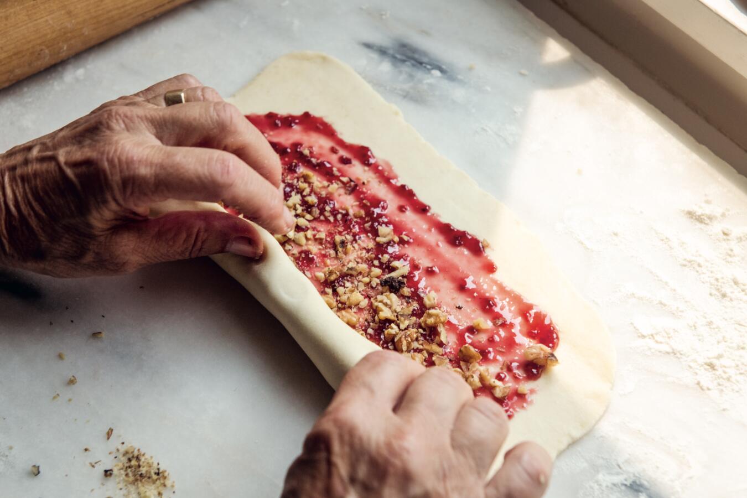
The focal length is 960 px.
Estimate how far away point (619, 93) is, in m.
0.632
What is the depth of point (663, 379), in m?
0.523
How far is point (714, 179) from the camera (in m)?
0.595
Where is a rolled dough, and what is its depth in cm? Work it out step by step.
Location: (457, 207)
Edge pixels: (248, 85), (601, 414)
Apparent span = √((601 − 248)² + (414 − 85)²) = 483 px
Actual span ≈ 27.0 cm
Distance = focal length × actual span / apparent span = 960 × 27.0 / 483 = 53.7 cm
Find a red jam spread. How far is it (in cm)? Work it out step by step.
Location: (401, 265)
Edge pixels: (247, 117), (532, 390)
Apparent span = √((532 − 247)² + (390 − 117)²) = 395 px
Actual span ≈ 22.0 cm
Distance = focal length × actual span / apparent span = 960 × 22.0 / 395 = 53.5 cm
